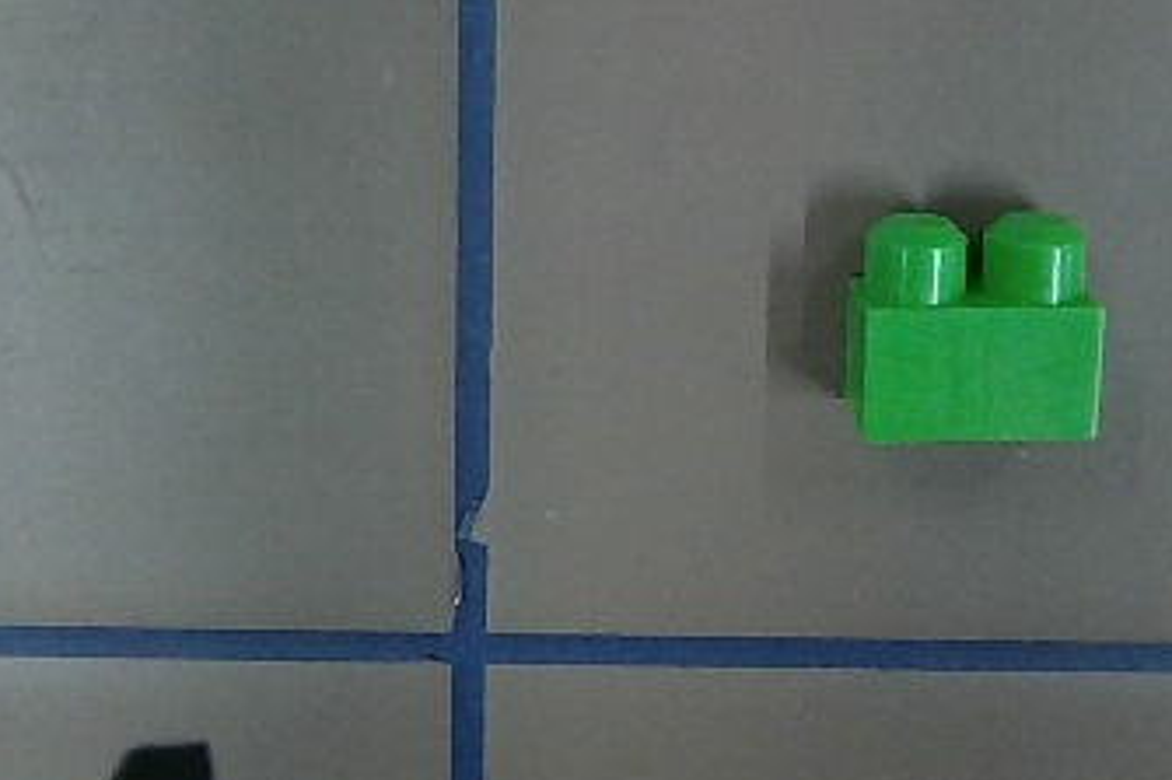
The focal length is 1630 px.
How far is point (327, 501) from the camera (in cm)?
47.6
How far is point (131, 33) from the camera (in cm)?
44.1
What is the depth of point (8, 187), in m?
0.452
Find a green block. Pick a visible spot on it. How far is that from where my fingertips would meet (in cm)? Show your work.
Where the fingertips would meet: pixel (700, 774), depth ≈ 16.0 cm
Green block: pixel (949, 355), depth ≈ 42.8 cm
Ahead = object depth - fingertip depth = 42.8 - 16.0 = 26.8 cm
Right of the fingertips ≈ 8.5 cm
Down from the fingertips ≈ -1.4 cm
Straight-line distance = √(ahead² + right² + down²) = √(26.8² + 8.5² + (-1.4)²) = 28.2 cm
